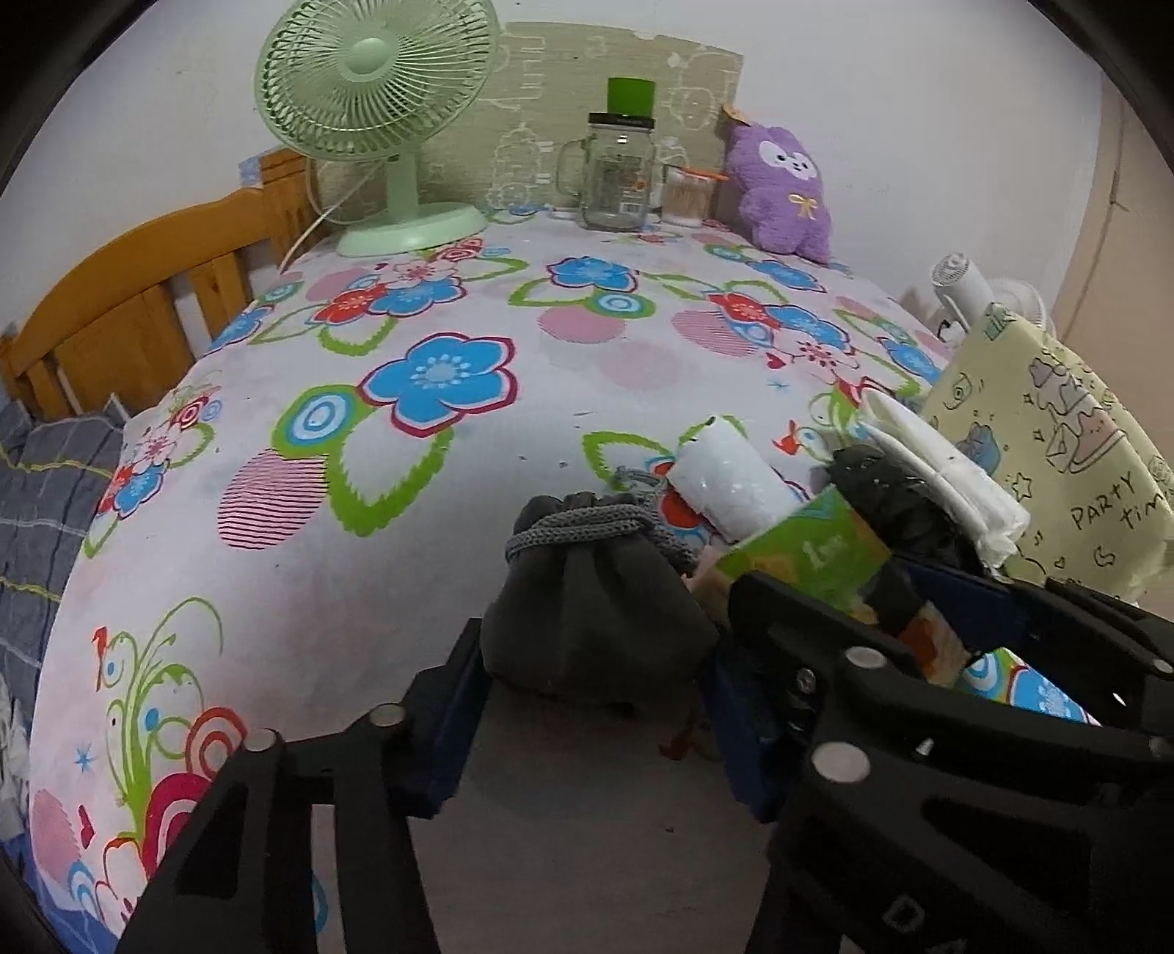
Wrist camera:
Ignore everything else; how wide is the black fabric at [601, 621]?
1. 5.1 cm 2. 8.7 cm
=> 1.
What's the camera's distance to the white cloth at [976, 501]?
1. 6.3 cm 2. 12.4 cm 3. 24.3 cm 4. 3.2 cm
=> 2.
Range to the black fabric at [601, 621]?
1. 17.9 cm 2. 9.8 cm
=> 2.
